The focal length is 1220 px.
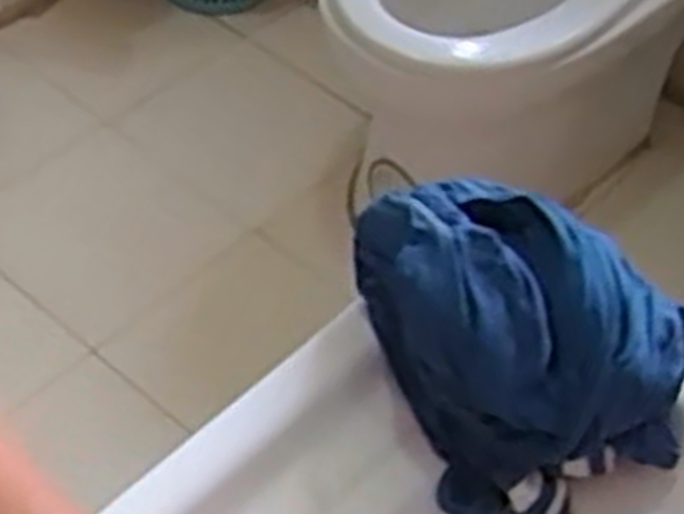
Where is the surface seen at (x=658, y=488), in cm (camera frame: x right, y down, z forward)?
(14.2, 10.4, 55.8)

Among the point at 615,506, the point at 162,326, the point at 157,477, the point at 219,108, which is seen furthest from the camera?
the point at 219,108

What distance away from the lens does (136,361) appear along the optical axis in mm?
1594

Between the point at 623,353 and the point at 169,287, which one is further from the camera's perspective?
the point at 169,287

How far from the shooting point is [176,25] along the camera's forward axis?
2.061m

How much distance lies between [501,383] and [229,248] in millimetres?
1209

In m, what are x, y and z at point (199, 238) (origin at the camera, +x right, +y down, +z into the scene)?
(-0.199, -0.025, 1.703)

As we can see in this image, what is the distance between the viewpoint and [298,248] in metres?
1.691

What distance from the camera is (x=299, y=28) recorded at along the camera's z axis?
2.041m

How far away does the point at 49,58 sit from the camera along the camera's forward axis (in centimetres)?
197.2

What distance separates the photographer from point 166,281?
5.458 feet

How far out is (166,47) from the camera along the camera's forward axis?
202.4 cm

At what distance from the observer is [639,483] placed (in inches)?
22.04

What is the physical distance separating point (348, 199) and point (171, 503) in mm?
1303

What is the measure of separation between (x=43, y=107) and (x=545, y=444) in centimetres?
145.0

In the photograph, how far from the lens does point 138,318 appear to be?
5.351 ft

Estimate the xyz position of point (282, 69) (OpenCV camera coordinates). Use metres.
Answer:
(-0.098, -0.305, 2.016)

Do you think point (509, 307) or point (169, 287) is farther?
point (169, 287)

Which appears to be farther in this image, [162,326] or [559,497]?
[162,326]

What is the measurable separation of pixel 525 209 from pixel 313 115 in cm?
145.6

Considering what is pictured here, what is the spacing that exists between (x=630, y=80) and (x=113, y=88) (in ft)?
2.654

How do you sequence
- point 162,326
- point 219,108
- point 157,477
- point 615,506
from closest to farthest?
point 157,477, point 615,506, point 162,326, point 219,108

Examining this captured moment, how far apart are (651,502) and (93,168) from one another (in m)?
1.340
